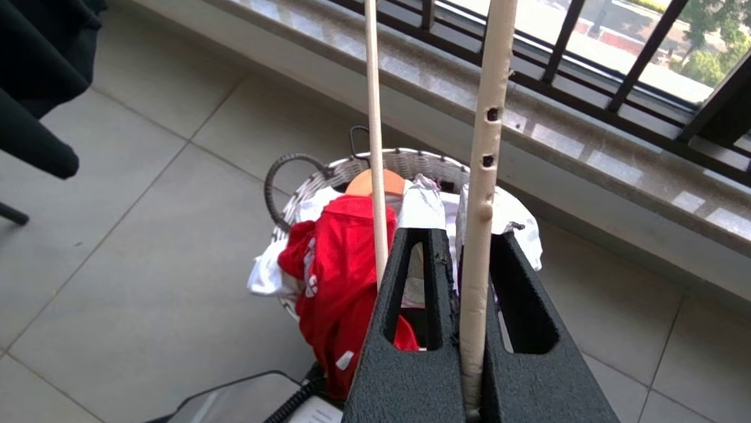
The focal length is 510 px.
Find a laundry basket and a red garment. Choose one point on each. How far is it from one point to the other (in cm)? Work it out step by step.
Laundry basket: pixel (406, 162), depth ≈ 86.0 cm
Red garment: pixel (327, 256), depth ≈ 68.5 cm
Offset across the image ≈ 18.2 cm
Depth offset = 86.0 - 68.5 = 17.5 cm
Total distance = √(offset across the image² + depth offset²) = √(18.2² + 17.5²) = 25.2 cm
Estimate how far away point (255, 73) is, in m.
1.319
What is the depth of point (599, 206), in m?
0.993
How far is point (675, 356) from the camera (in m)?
1.030
